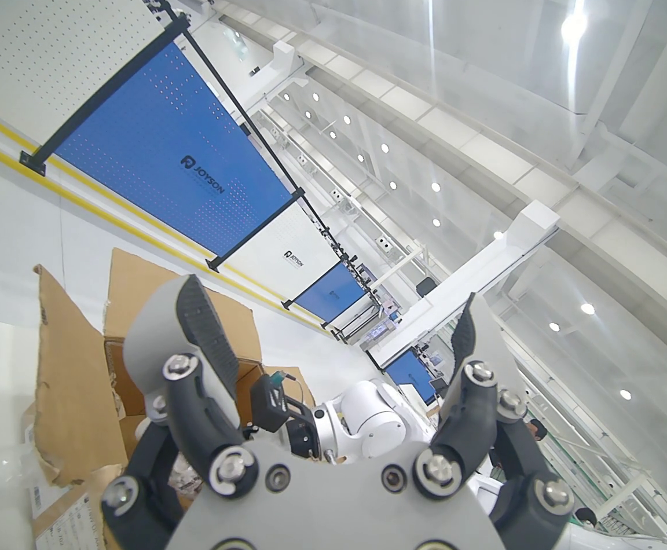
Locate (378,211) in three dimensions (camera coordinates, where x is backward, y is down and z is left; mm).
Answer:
(-10928, -2486, -1776)

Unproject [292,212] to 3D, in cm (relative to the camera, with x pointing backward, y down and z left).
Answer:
(-284.3, -63.4, 41.7)

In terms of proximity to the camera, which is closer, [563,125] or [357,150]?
[563,125]

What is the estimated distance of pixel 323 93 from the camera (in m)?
11.389

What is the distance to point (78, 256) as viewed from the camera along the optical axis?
136.6 centimetres

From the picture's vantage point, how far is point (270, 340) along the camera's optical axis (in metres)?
2.836

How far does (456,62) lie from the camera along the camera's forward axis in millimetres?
7216

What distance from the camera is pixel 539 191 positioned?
21.811 ft

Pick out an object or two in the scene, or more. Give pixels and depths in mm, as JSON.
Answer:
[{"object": "wall panels", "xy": [202, 175], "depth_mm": 2116}]

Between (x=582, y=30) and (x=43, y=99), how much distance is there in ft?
26.231

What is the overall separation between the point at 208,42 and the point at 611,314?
16.282 metres

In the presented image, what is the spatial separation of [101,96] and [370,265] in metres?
9.125

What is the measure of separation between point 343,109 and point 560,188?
27.157 feet

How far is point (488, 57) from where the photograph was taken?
6.459 meters

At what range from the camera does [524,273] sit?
8253 mm

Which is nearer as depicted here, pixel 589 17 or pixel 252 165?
pixel 252 165

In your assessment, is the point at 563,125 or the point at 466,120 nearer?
the point at 563,125

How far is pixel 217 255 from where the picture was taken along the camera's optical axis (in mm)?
2732
